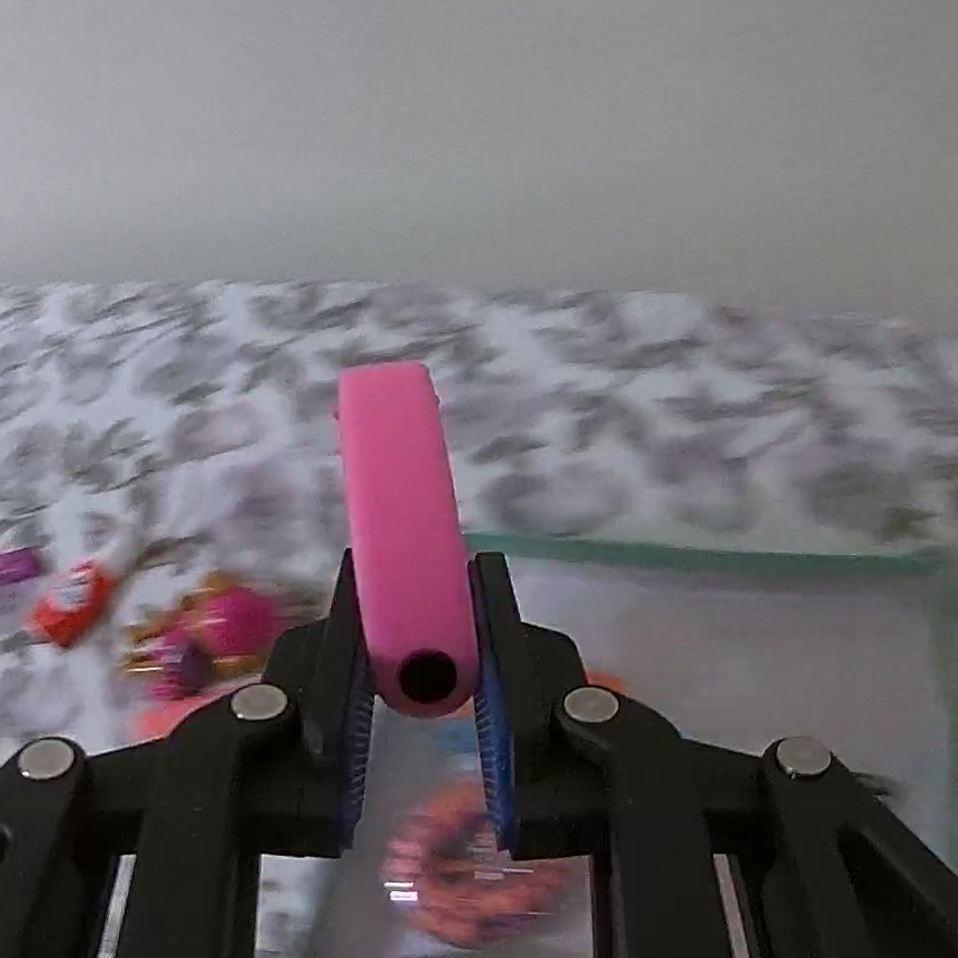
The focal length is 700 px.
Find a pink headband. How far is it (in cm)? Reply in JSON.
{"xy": [402, 495], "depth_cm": 9.8}
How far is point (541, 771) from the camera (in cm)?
7.3
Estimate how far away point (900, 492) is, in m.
0.293
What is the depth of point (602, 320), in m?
0.423
